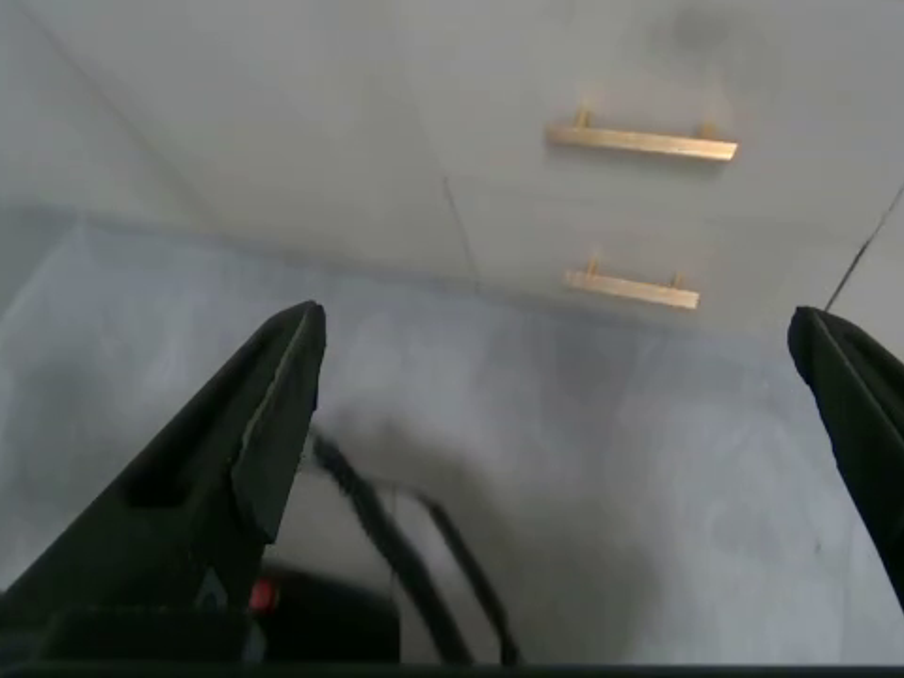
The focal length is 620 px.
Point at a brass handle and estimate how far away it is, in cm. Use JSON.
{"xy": [701, 147], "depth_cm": 45.4}
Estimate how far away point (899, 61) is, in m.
0.37
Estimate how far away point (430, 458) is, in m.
0.81
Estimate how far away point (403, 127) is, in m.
0.55
